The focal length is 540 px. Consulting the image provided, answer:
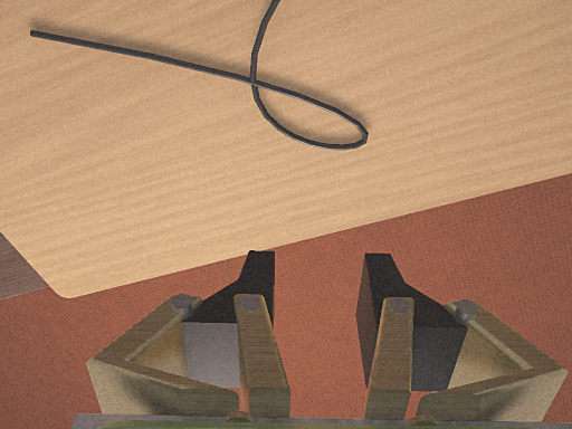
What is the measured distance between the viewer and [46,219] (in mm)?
450

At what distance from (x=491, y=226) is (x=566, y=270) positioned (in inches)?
11.42

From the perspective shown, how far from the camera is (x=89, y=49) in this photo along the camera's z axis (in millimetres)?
354

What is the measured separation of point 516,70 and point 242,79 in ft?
0.57

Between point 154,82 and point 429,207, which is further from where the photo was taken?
point 429,207

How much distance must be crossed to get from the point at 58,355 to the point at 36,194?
5.942 ft

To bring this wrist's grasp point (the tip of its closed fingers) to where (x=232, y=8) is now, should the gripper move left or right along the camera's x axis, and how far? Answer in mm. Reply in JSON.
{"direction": "left", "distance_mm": 41}

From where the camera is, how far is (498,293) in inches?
64.20

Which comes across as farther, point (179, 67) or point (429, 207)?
point (429, 207)

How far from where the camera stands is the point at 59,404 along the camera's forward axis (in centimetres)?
224.5

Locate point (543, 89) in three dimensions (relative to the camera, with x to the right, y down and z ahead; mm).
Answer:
(165, -80, 344)

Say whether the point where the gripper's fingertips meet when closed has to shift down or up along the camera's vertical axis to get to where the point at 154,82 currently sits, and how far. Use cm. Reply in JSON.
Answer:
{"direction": "up", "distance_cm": 10.9}

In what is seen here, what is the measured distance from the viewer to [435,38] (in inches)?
12.98

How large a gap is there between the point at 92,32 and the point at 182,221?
15.9 centimetres

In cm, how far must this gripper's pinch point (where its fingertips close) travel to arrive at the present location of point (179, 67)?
25.4

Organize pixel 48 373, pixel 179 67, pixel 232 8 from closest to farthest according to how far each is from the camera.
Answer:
1. pixel 232 8
2. pixel 179 67
3. pixel 48 373

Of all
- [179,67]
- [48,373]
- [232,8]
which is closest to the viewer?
[232,8]

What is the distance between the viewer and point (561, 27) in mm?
319

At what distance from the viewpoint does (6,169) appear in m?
0.42

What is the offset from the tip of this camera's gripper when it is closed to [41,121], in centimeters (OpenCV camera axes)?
(-18.6, -8.7, 24.7)

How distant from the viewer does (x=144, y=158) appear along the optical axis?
40.3 centimetres

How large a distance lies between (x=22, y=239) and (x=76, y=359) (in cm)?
174.6

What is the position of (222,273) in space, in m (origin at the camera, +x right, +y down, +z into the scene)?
(-0.198, 0.184, 1.682)

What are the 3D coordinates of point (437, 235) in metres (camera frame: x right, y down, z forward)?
(0.427, 0.058, 1.514)

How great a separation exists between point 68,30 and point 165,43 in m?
0.06

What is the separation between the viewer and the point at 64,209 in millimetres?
442

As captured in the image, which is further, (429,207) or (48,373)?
(48,373)
